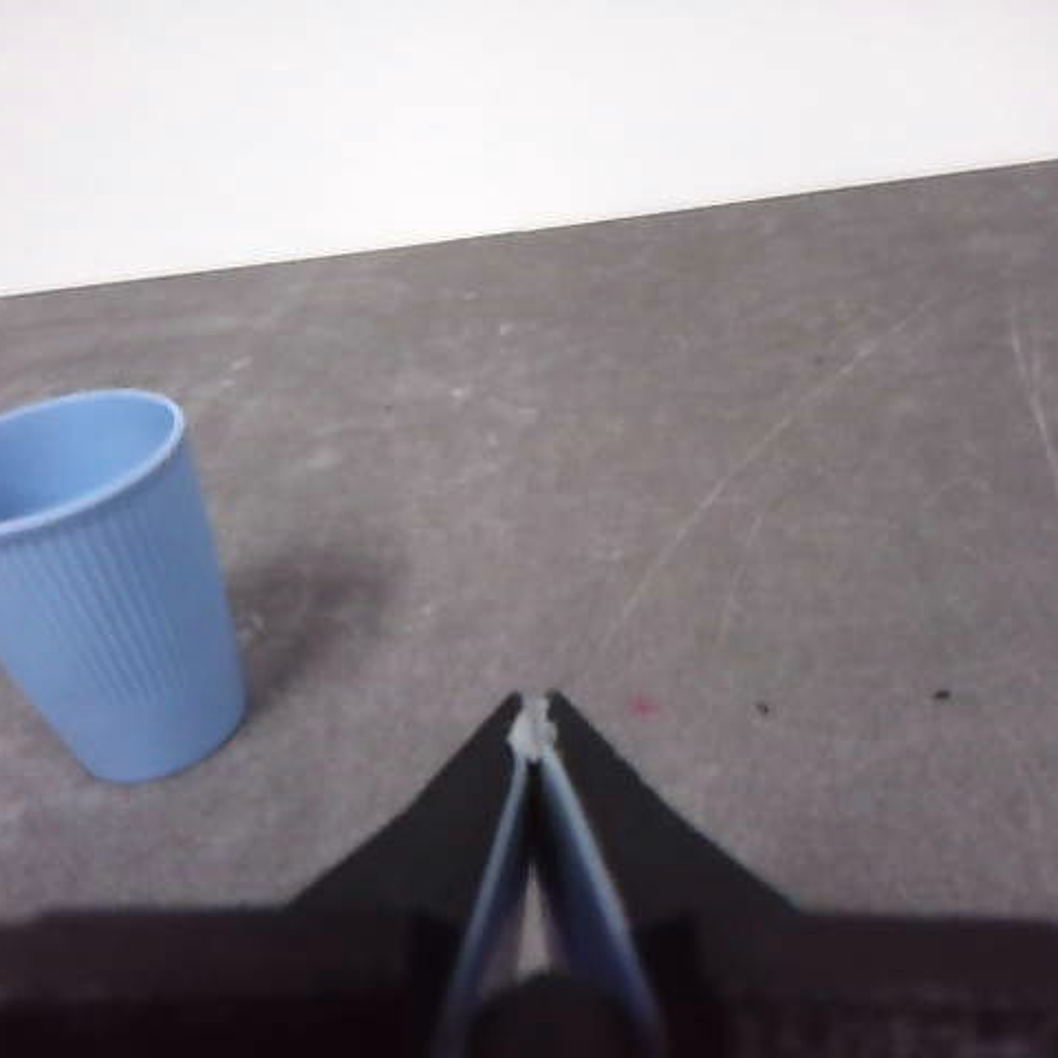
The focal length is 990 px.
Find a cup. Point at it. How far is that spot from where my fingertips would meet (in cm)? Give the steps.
Where the fingertips would meet: at (534, 717), depth: about 13.4 cm
Cup: at (84, 578), depth: about 26.8 cm
Ahead = object depth - fingertip depth = 26.8 - 13.4 = 13.4 cm
Right of the fingertips: about -12.1 cm
Down from the fingertips: about -1.2 cm
Total distance = sqrt(ahead^2 + right^2 + down^2) = sqrt(13.4^2 + (-12.1)^2 + (-1.2)^2) = 18.1 cm
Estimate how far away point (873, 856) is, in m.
0.26
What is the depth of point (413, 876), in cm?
8.3
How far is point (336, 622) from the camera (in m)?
0.38
